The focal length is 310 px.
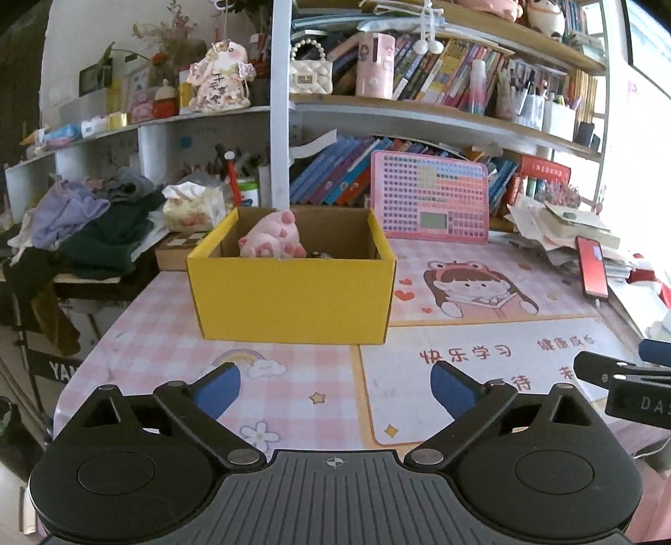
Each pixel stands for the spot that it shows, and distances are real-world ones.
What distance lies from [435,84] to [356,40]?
0.23 metres

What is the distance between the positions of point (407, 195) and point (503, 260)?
0.28 m

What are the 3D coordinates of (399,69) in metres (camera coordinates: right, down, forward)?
(0.156, -0.554, 0.636)

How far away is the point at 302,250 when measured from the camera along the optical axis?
484 mm

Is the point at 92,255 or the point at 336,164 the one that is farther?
the point at 336,164

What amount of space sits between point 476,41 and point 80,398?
1.07 meters

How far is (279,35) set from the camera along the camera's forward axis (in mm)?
516

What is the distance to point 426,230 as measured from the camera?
73.4 cm

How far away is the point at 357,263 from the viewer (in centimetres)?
33.6

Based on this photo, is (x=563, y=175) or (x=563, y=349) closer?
(x=563, y=349)

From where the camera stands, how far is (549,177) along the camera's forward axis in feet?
2.53

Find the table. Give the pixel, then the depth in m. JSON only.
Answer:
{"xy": [167, 302], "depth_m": 0.458}

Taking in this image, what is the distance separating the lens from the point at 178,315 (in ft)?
1.41

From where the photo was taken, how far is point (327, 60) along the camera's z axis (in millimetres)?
600

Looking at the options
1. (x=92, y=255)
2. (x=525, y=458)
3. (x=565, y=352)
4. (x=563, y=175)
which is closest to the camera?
(x=525, y=458)

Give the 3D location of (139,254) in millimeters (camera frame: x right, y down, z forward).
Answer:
(-396, -69, 536)

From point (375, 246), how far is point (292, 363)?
0.19 meters

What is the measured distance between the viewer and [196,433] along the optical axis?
65mm
